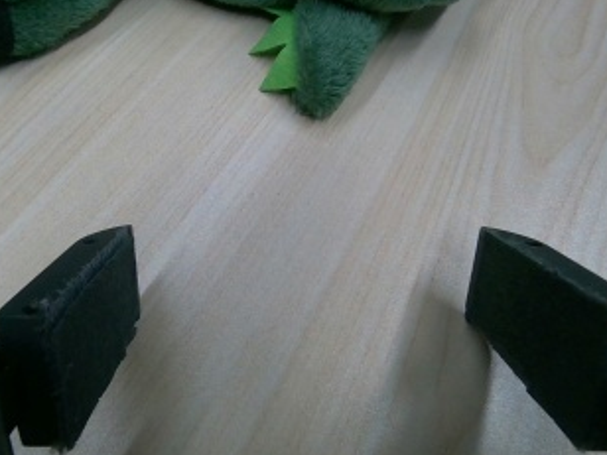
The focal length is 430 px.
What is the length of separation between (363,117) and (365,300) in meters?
0.059

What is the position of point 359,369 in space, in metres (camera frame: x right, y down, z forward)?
(0.013, 0.032, 0.099)

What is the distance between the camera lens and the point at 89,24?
146mm

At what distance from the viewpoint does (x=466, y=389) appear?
0.326 feet

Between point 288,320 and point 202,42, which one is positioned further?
point 202,42

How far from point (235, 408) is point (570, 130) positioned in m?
0.128

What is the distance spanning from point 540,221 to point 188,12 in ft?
0.444

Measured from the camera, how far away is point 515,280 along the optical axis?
7.8 centimetres

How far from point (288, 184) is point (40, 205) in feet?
0.226

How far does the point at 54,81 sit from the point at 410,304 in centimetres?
12.9

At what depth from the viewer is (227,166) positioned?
0.401ft

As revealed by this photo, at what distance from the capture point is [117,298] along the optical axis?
0.076m

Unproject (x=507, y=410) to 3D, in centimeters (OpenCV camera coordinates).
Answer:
(4.5, 4.0, 9.8)

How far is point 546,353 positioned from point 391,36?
0.121 metres

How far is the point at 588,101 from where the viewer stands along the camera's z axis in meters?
0.145

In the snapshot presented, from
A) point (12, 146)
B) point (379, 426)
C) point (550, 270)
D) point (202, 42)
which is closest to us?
point (550, 270)

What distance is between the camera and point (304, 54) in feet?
0.408

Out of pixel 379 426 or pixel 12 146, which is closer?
pixel 379 426

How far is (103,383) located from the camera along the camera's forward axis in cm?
6.9

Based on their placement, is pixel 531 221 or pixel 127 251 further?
pixel 531 221

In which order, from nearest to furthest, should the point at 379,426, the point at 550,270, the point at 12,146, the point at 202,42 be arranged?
the point at 550,270, the point at 379,426, the point at 12,146, the point at 202,42

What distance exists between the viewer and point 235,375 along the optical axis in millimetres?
96

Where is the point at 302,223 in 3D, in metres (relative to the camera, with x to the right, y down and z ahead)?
(-0.001, -0.001, 0.116)
